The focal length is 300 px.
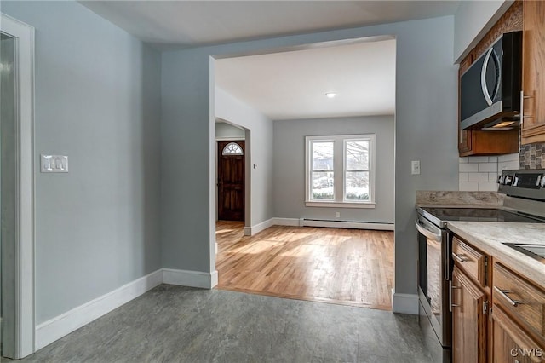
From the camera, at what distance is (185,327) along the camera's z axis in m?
2.29

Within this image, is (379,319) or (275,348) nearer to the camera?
(275,348)

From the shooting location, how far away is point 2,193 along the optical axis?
1.93 metres

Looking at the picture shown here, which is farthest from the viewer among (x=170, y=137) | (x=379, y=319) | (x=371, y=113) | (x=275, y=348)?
(x=371, y=113)

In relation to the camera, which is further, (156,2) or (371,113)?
(371,113)

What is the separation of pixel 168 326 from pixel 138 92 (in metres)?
2.13

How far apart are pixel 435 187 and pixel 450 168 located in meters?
0.20

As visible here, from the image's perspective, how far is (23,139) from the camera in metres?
1.92

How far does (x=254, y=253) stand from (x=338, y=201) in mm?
2988

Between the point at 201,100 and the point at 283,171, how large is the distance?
424cm

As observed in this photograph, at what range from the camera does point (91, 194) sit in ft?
7.93

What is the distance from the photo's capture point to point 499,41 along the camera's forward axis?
1.59 m

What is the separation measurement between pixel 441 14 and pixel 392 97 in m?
2.72

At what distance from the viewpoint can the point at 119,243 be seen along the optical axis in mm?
2709

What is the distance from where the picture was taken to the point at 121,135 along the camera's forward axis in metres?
2.72

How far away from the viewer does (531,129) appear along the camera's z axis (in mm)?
1469

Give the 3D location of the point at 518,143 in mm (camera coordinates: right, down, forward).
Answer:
(1700, -262, 2074)

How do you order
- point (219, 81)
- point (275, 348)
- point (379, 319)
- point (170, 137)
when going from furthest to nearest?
point (219, 81)
point (170, 137)
point (379, 319)
point (275, 348)

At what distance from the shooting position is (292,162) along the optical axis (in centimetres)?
712

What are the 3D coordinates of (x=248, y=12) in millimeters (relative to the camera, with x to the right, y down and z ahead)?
(-195, -1358, 2408)

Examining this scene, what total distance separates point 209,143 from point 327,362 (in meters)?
2.19

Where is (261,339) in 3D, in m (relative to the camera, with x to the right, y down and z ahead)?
(-0.08, 1.12, 2.13)

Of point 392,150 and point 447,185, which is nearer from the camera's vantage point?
point 447,185
